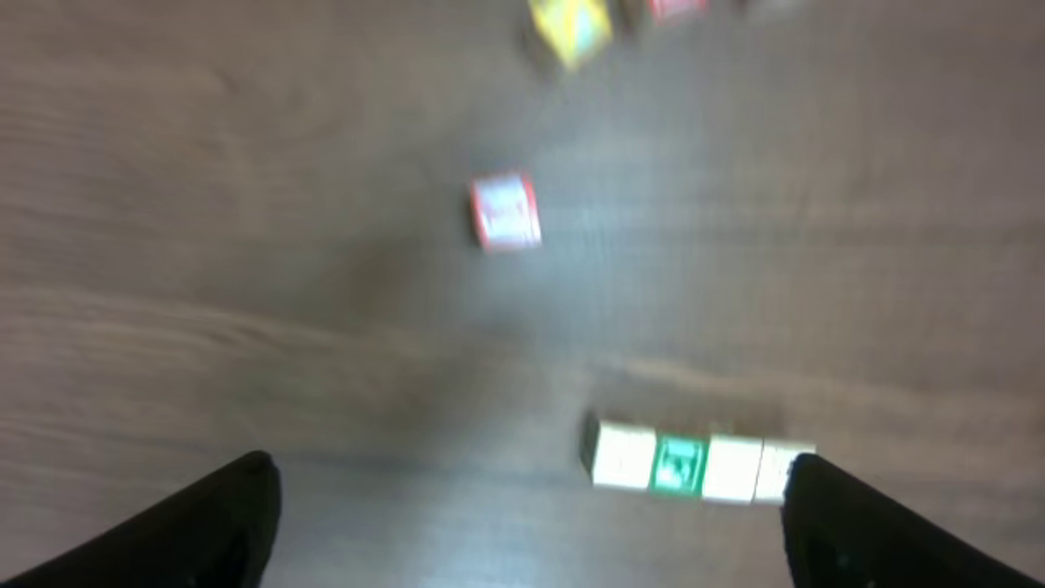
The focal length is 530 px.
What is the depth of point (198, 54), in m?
0.267
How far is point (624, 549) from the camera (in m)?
0.313
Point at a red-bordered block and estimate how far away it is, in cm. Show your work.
Position in the image: (502, 193)
Edge pixels: (473, 216), (536, 207)
Size in pixels = √((536 - 473)² + (216 - 207)²) = 64 px
True size ≈ 3.1 cm
Depth = focal length · true size / size in pixels = 530 · 3.1 / 64 = 25.7 cm
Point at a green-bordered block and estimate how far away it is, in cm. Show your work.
Position in the image: (680, 463)
Edge pixels: (673, 493), (684, 439)
Size in pixels = √((684 - 673)² + (493 - 439)²) = 55 px
True size ≈ 3.0 cm
Depth = focal length · true size / size in pixels = 530 · 3.0 / 55 = 28.9 cm
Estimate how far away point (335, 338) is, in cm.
28.6
